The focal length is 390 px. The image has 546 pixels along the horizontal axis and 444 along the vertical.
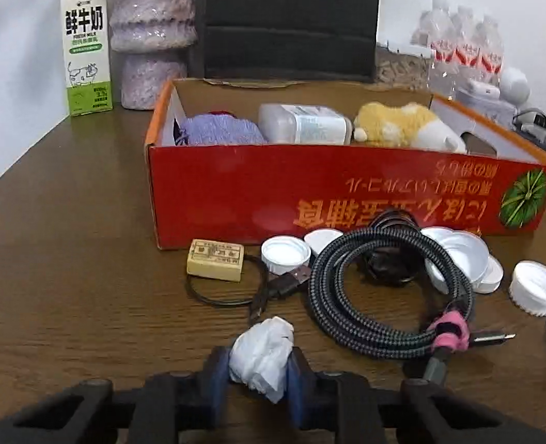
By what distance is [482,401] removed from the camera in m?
0.154

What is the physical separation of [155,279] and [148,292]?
0.039ft

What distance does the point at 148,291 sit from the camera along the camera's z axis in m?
0.211

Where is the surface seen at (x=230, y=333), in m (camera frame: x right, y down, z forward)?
(-0.021, 0.056, 0.187)

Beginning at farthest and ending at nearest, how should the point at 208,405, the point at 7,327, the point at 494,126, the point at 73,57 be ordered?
the point at 73,57, the point at 494,126, the point at 7,327, the point at 208,405

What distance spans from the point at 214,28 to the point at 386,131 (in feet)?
0.971

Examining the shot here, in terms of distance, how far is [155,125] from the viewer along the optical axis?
0.759 ft

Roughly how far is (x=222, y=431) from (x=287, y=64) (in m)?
0.518

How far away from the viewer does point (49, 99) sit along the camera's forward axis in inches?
24.13

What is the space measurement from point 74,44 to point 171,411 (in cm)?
59.2

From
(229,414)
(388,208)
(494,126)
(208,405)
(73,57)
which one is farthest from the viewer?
(73,57)

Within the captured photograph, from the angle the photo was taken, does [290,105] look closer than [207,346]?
No

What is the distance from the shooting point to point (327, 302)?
0.641ft

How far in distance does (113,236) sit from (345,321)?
0.169 meters

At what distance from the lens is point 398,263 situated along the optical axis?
223mm

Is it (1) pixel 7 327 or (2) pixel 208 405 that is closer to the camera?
(2) pixel 208 405

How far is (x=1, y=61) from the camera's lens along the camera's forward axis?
0.556m

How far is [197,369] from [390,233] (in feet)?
0.452

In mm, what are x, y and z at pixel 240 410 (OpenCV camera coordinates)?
(-14, 80, 149)

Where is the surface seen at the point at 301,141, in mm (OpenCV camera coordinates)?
(29, -80, 376)

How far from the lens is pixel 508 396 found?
0.155 metres

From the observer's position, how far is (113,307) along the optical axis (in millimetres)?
197

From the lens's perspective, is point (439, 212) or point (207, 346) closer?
point (207, 346)
